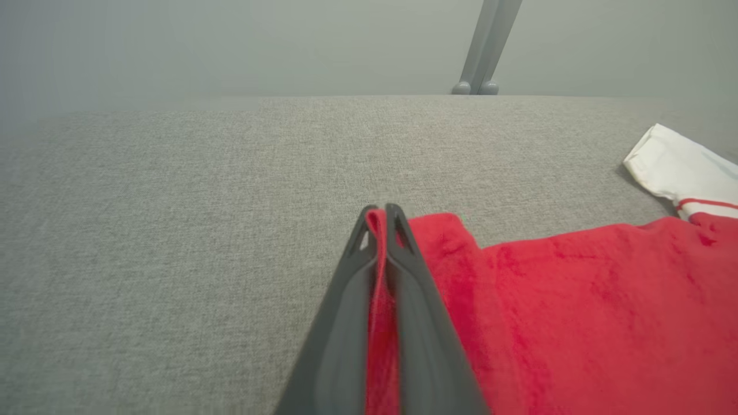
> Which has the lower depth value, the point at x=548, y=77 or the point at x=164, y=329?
The point at x=164, y=329.
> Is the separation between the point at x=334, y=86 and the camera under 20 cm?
No.
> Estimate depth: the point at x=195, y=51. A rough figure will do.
46 cm.
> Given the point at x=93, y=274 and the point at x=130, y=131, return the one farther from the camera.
The point at x=130, y=131.
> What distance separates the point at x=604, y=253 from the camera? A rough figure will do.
15 cm.
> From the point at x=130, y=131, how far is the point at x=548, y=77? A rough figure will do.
72 cm.
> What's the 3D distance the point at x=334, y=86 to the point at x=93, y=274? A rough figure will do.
49 cm.
